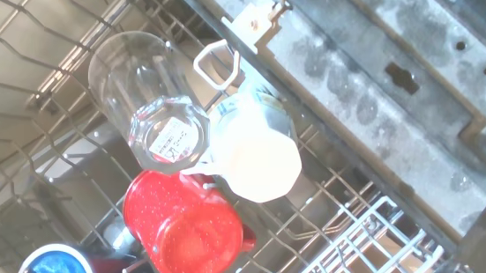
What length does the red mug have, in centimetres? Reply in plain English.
Around 11.4 cm, longest side.
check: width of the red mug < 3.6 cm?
no
